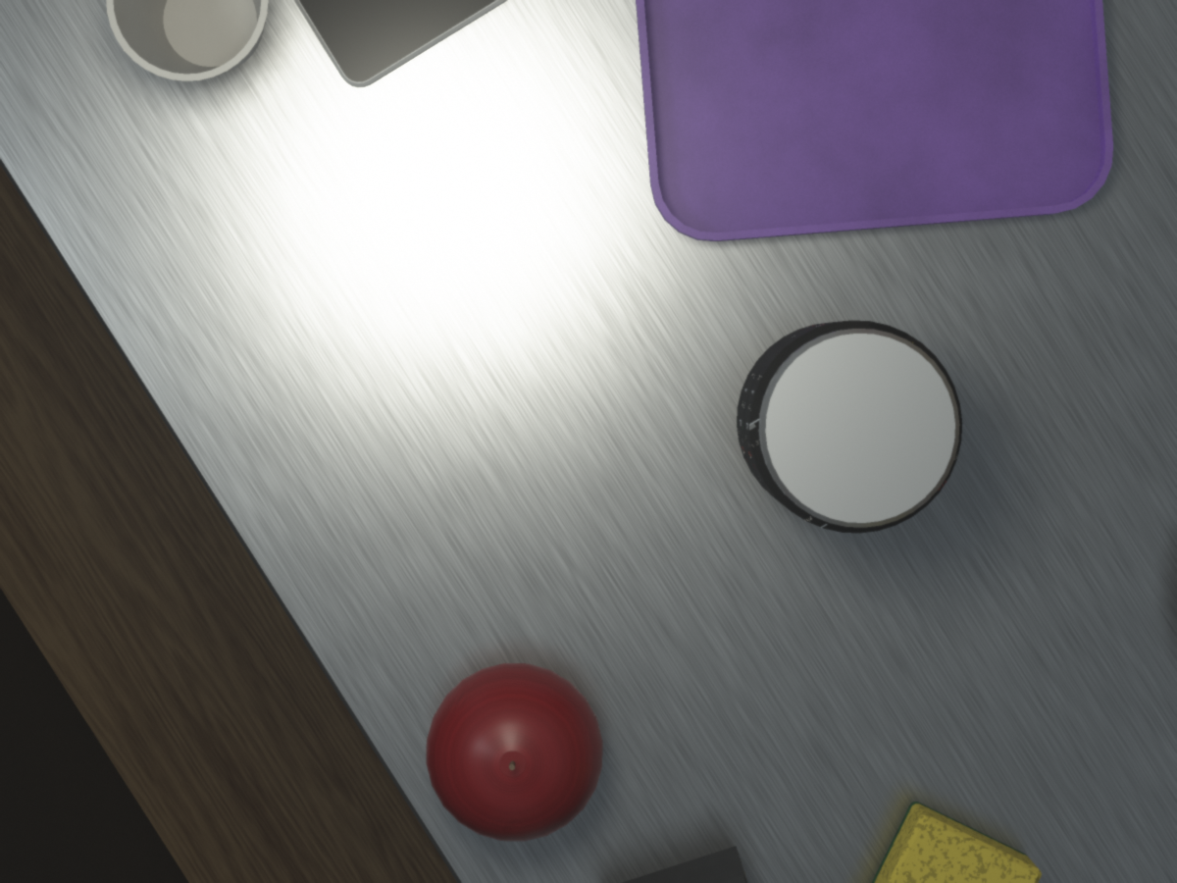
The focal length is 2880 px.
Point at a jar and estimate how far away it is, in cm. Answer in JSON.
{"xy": [849, 425], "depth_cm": 118.6}
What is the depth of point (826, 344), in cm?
118.5
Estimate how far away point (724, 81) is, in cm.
130.6
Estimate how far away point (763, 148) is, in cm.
130.7
